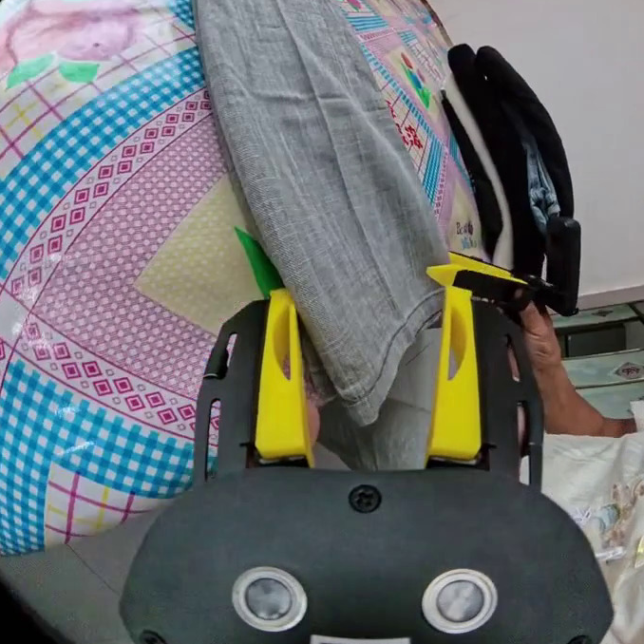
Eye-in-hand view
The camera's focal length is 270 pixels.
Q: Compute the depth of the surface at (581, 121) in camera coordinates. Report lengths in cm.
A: 43.2
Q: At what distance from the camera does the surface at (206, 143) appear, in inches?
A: 5.5
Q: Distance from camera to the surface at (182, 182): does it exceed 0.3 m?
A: no
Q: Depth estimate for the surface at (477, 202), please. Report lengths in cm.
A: 50.0
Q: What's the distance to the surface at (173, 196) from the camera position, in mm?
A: 130
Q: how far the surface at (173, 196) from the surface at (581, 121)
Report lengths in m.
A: 1.144
